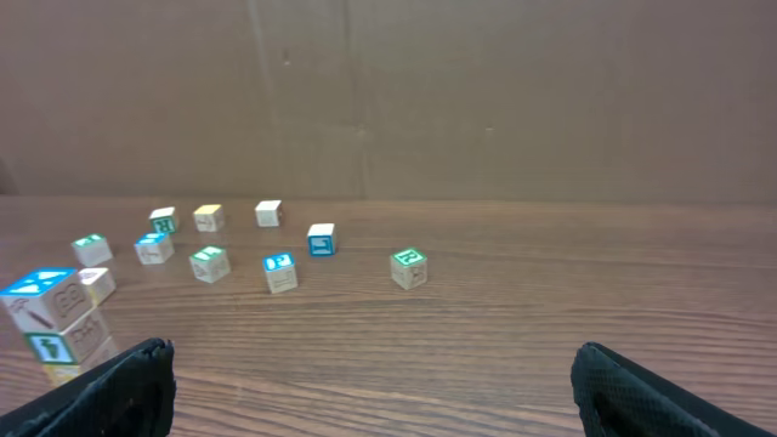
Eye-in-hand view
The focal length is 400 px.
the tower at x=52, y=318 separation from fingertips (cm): 28.4
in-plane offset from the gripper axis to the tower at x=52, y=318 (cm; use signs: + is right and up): -22.6, -10.2
